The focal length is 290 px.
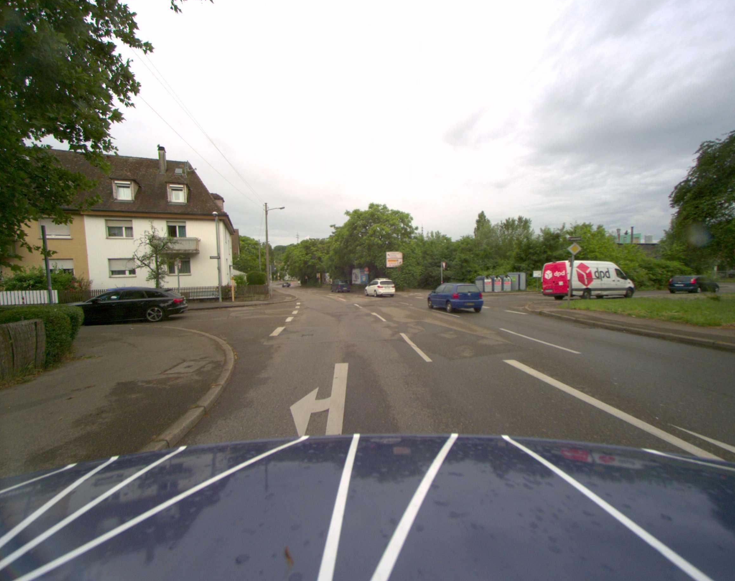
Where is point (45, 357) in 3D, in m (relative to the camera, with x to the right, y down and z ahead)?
(-5.49, 1.14, 4.74)

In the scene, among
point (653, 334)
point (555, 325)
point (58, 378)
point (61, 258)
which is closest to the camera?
point (58, 378)

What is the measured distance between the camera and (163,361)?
5979 mm

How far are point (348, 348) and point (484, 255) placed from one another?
35.8 m

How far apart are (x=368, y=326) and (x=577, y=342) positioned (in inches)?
249

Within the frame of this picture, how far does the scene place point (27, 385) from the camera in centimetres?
443

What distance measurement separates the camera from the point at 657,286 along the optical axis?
33810 mm

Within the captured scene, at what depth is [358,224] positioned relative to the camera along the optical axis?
34.9 m

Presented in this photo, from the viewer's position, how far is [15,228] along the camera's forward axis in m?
5.61

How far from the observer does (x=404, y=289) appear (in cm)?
3393

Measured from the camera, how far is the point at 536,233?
4043 centimetres

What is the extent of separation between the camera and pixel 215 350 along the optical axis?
23.0ft

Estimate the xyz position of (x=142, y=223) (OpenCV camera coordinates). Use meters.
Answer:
(-16.98, -5.06, 21.17)

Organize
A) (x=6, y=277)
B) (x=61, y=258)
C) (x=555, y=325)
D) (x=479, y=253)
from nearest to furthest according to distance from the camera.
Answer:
(x=6, y=277) < (x=555, y=325) < (x=61, y=258) < (x=479, y=253)

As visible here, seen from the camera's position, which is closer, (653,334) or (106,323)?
(653,334)

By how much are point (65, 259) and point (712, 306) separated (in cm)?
3516

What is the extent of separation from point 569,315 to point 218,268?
19.9m

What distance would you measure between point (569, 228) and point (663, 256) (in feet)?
54.9

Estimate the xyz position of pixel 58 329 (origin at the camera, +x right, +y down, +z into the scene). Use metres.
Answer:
(-5.51, 0.69, 4.95)

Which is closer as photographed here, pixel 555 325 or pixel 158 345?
pixel 158 345

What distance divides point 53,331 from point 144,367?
1.52 meters

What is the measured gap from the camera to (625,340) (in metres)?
8.12

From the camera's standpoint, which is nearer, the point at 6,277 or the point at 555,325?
the point at 6,277
